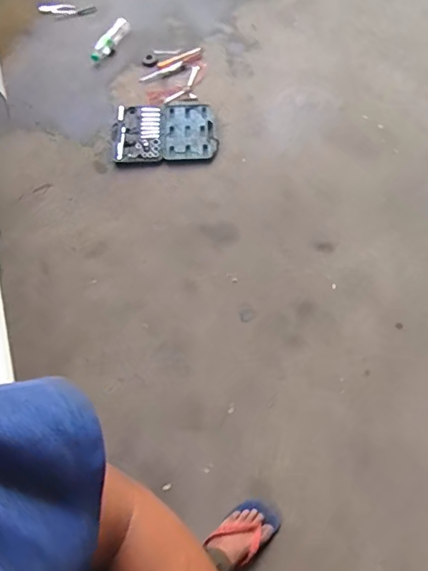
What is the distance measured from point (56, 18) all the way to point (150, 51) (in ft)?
1.341

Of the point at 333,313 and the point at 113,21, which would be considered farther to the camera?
the point at 113,21

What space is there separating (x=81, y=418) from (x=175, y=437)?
1116 millimetres

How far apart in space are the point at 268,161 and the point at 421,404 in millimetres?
889

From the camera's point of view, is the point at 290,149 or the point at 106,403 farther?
the point at 290,149

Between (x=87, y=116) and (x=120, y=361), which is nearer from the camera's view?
(x=120, y=361)

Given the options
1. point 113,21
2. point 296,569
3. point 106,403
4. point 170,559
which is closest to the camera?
point 170,559

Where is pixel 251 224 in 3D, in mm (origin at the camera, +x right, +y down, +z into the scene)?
(122, -197, 1540)

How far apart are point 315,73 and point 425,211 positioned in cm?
69.2

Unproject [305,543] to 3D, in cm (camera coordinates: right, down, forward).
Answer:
(22.5, 63.2, 123.4)

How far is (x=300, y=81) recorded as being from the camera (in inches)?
70.16

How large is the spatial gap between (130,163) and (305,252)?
665 millimetres

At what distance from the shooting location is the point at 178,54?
1.836m

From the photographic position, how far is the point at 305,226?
1526 mm

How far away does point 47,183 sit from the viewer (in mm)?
1631

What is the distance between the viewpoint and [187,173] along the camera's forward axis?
162.3 cm

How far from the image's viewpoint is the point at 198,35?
1.845 meters

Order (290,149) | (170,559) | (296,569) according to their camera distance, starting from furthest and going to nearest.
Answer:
(290,149) → (296,569) → (170,559)

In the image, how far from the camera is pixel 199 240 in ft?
4.985

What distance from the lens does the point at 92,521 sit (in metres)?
0.279

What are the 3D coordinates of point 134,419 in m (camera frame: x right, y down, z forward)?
(-0.213, 0.357, 1.345)

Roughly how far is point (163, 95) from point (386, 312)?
112.7cm

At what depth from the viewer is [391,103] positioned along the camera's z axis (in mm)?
1718
